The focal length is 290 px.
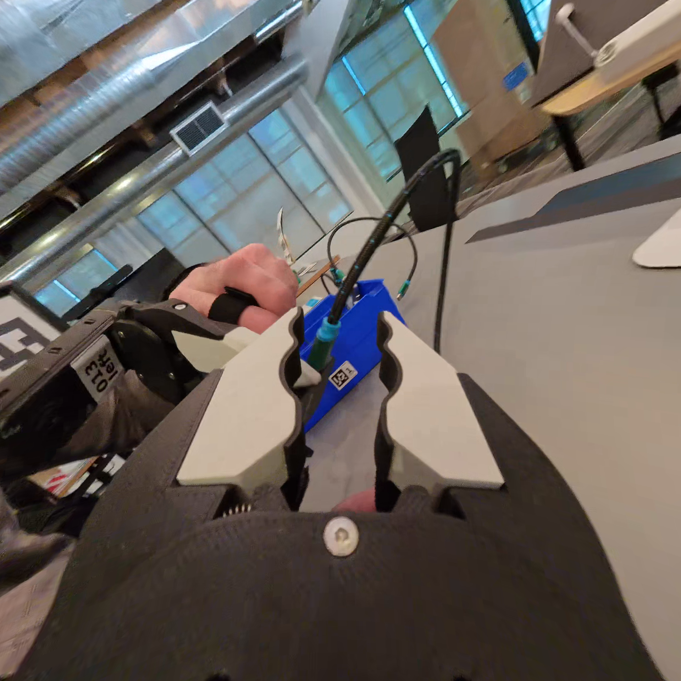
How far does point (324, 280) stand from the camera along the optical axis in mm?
1627

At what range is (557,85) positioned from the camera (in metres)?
0.257

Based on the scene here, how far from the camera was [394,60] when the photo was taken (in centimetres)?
497.4

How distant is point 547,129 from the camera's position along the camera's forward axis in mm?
2983

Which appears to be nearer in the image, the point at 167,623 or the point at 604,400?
the point at 167,623

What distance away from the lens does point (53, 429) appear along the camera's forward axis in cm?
16.1

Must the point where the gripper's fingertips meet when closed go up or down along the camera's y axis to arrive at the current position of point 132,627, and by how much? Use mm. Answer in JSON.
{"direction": "down", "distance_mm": 54}

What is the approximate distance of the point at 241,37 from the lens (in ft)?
9.319

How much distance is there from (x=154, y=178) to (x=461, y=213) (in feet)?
13.154

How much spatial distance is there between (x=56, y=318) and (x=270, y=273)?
0.702 metres

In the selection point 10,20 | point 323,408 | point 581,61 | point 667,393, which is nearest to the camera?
point 667,393

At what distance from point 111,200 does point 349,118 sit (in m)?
3.932

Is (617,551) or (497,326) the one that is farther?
(497,326)

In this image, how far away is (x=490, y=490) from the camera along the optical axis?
6.1 cm

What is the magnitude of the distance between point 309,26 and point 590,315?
16.845ft

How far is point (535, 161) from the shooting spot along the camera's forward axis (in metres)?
3.076

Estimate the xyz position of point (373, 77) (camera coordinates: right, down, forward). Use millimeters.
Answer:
(574, -4550, 4943)

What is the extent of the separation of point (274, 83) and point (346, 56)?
1.715 meters

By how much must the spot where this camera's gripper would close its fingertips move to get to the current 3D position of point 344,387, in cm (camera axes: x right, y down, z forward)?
(0.7, 8.8, 29.7)

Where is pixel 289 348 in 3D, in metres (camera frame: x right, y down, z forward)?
(-0.019, 0.003, 0.104)

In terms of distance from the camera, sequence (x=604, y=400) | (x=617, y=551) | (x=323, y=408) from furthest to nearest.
(x=323, y=408) > (x=604, y=400) > (x=617, y=551)

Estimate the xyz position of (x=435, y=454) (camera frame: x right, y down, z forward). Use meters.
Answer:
(0.023, 0.027, 0.068)

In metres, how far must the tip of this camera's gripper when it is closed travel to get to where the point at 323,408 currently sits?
0.316

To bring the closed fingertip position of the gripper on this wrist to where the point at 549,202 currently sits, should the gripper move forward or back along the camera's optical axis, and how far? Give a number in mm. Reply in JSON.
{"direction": "forward", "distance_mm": 356}

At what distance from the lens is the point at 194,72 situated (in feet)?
9.092

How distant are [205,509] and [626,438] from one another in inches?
9.55

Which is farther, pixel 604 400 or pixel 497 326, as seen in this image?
pixel 497 326
